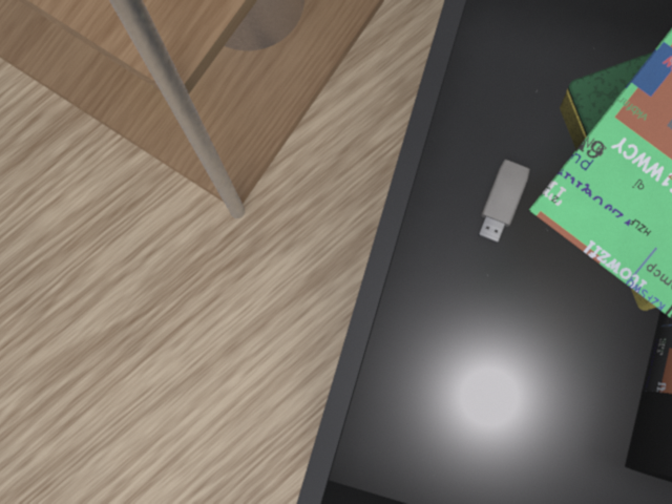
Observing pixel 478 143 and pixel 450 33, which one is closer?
pixel 450 33

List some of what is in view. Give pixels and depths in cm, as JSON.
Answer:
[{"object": "plug", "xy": [503, 200], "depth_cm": 52.8}]

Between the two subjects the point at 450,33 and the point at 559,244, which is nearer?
the point at 450,33

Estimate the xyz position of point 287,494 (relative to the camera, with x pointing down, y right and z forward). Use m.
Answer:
(0.136, -0.027, 0.509)

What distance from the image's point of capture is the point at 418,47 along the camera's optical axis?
0.557 metres

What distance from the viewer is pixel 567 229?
1.278 feet

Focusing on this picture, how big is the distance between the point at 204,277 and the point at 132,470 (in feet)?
0.380

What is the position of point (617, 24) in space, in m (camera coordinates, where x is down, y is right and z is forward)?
(-0.141, 0.174, 0.555)

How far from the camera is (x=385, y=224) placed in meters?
0.363

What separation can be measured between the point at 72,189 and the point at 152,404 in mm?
137

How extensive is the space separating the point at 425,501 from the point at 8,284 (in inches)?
10.65

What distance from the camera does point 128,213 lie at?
0.540 meters

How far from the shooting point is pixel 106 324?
528 millimetres

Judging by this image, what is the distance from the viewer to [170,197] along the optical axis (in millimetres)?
541

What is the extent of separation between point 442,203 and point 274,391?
14.7 cm

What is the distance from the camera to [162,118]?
539mm

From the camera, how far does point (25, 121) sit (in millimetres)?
551
